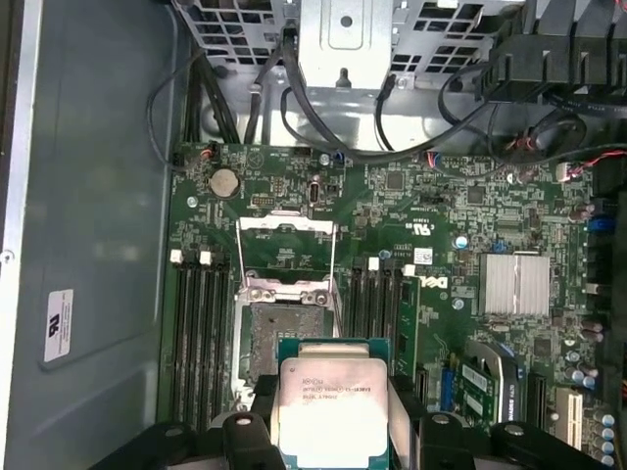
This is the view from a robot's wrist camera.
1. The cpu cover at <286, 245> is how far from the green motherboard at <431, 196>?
About 11.0 centimetres, straight-line.
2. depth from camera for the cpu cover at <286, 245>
About 28.0 centimetres from the camera.
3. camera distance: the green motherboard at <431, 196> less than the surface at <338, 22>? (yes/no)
No.
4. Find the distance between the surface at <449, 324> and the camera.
Roughly 27.5 centimetres from the viewpoint.
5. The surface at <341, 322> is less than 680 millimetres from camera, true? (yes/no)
Yes.
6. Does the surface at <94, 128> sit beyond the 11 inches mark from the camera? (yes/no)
No.
